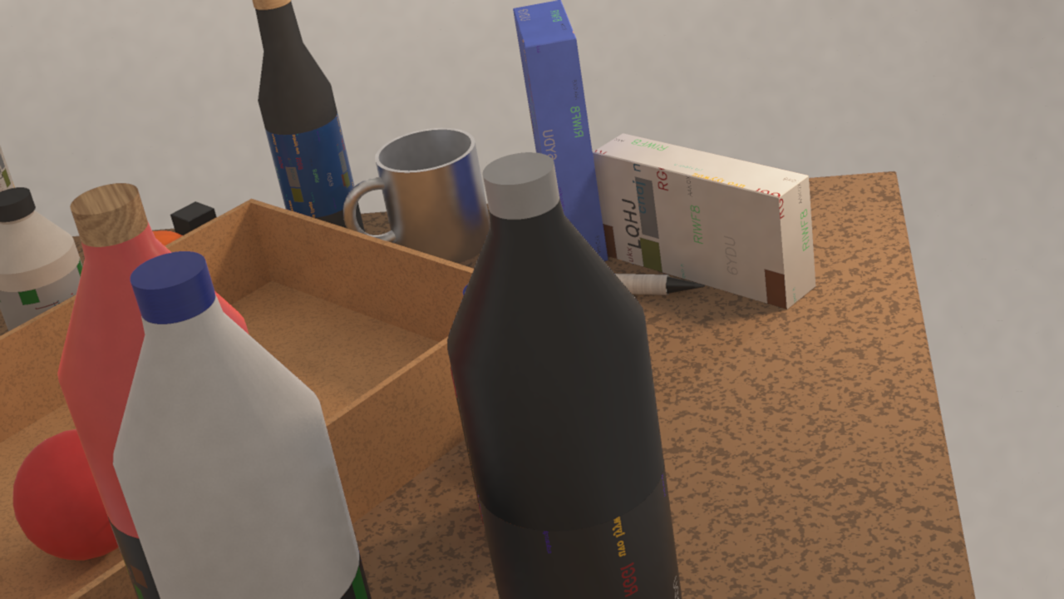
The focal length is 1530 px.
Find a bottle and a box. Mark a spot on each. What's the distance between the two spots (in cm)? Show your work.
Bottle: at (301, 120), depth ≈ 121.0 cm
Box: at (560, 112), depth ≈ 113.3 cm
Difference in the image plane ≈ 20.4 cm
Depth difference = 121.0 - 113.3 = 7.7 cm
Total distance = sqrt(difference in the image plane^2 + depth difference^2) = sqrt(20.4^2 + 7.7^2) = 21.8 cm
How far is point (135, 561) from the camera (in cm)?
72.8
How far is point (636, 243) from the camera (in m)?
1.174
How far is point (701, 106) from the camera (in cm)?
314.7
